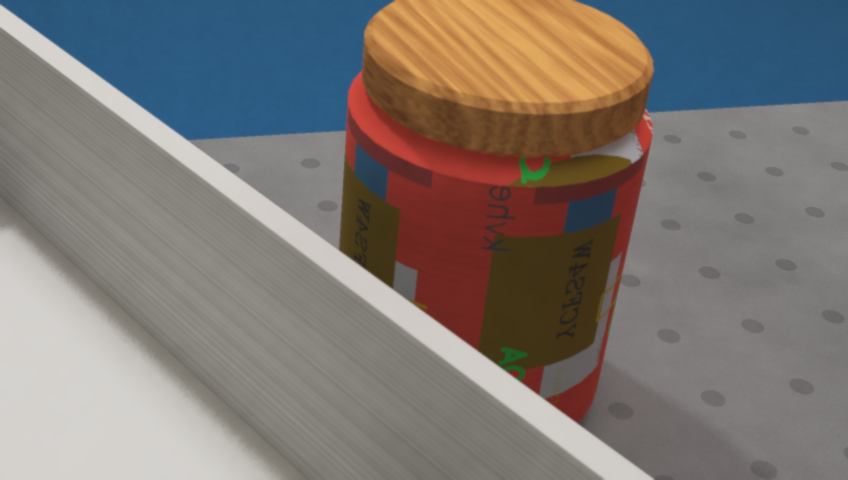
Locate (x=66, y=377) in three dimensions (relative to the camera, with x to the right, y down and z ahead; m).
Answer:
(-0.105, 0.041, 0.355)

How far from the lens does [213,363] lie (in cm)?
34.8

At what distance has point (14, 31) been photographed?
1.248ft

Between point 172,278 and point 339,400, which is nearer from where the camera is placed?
point 339,400

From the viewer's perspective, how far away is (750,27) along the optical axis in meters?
2.52

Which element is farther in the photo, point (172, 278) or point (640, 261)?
point (640, 261)

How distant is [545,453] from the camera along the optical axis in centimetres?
24.8

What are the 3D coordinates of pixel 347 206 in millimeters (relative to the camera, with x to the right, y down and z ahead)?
(-21, -9, 327)

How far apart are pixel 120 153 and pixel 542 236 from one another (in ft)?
0.42

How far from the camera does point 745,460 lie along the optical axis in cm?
35.6

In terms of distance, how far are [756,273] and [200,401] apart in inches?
8.23

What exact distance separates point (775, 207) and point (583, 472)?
0.27 metres

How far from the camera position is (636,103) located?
300mm

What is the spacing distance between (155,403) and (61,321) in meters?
0.05

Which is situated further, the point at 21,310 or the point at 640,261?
the point at 640,261

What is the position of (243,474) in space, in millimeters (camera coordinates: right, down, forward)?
(-49, 64, 329)

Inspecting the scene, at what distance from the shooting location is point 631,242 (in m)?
0.45

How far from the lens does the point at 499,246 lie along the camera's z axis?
0.984ft

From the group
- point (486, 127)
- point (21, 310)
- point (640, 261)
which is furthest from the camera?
point (640, 261)

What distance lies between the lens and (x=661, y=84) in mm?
2253

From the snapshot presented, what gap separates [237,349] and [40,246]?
0.366 ft

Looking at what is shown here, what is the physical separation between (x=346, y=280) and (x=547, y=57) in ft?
0.26

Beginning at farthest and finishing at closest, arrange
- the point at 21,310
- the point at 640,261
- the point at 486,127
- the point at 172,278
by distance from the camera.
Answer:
the point at 640,261 → the point at 21,310 → the point at 172,278 → the point at 486,127
